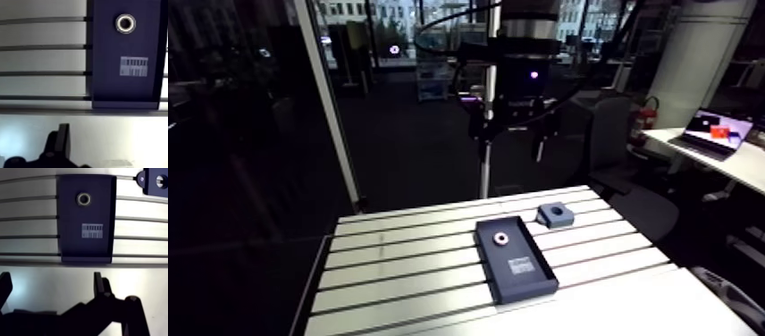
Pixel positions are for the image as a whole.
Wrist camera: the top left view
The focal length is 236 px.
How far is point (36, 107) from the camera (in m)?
0.461
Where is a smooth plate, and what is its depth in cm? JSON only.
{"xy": [91, 130], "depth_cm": 46.8}
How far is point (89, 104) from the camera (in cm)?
45.4
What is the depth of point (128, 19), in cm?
37.2
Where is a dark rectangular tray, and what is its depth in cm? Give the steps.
Location: (128, 82)
Edge pixels: (87, 48), (165, 51)
Size in the image = sqrt((165 - 87)^2 + (51 - 48)^2) = 78 px
True size: about 14.0 cm
Depth = focal length * true size / size in the image = 236 * 14.0 / 78 = 42.4 cm
